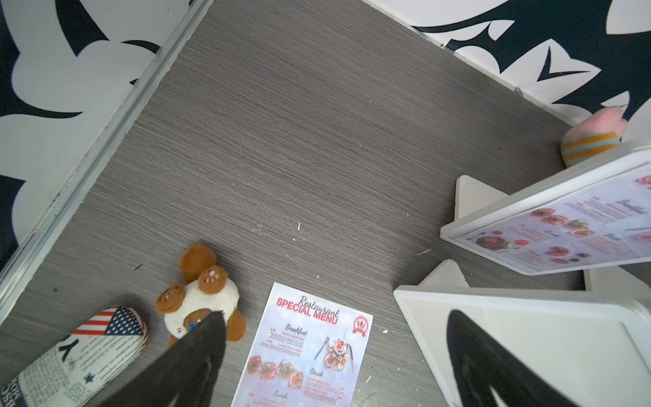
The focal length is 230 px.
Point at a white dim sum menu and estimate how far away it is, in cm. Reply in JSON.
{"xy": [301, 369], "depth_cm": 27.5}
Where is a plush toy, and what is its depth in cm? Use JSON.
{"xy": [186, 303], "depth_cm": 23.6}
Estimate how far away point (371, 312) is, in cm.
30.3
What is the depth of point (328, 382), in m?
0.278
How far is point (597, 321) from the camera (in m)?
0.135
